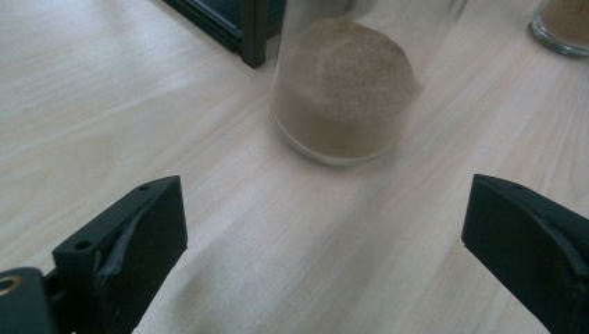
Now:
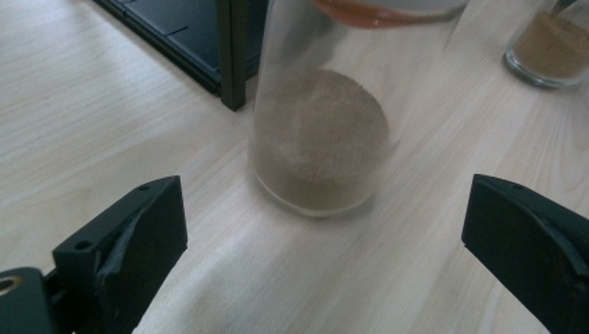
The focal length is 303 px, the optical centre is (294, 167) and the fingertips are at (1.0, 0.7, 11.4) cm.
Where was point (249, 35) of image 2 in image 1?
out of view
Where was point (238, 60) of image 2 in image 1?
[260, 15]
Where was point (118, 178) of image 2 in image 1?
[140, 126]
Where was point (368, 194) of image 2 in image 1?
[392, 142]
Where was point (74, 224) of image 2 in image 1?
[98, 168]
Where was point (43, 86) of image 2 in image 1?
[67, 40]
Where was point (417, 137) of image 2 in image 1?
[439, 99]
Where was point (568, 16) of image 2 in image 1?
out of view
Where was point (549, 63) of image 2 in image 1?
[579, 28]
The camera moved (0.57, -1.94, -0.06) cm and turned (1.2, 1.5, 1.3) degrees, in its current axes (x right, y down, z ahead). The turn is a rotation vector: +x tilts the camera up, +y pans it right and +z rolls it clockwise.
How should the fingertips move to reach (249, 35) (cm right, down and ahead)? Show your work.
Same point in image 1: out of view, so can't triangulate
Estimated depth ≈ 19.0 cm
Right of the camera = (x - centre x) × depth / focal length = (249 - 294) × 19.0 / 303 = -2.8 cm
Down from the camera = (y - centre y) × depth / focal length = (35 - 167) × 19.0 / 303 = -8.3 cm
From the fingertips = (right, down, depth) - fingertips = (-2.8, -8.3, 19.0) - (1.0, 0.7, 11.4) = (-3.8, -9.0, 7.6) cm
Between the fingers? no
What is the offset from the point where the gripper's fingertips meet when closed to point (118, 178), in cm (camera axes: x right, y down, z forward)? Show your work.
Same point in image 1: (140, 126)
Lens distortion: small
With the camera's turn undone = (140, 126) rotated by (-1.2, -1.5, -1.3) degrees = (129, 136)
Disparity in y = 136 - 178 = -42 px
Pixels from centre = 136 - 167 = -31 px
Depth = (focal length × move down - pixels from centre × move ahead) / disparity = (303 × (-1.94) - (-31) × (-0.06)) / (-42) = (-587.82 - 1.86) / (-42) = -589.68 / (-42) = 14.0 cm
Right of the camera = (x - centre x) × depth / focal length = (118 - 294) × 14.0 / 303 = -8.1 cm
Down from the camera = (y - centre y) × depth / focal length = (178 - 167) × 14.0 / 303 = 0.5 cm
From the fingertips = (right, down, depth) - fingertips = (-8.1, 0.5, 14.0) - (1.0, 0.7, 11.4) = (-9.1, -0.2, 2.6) cm
Between the fingers? no
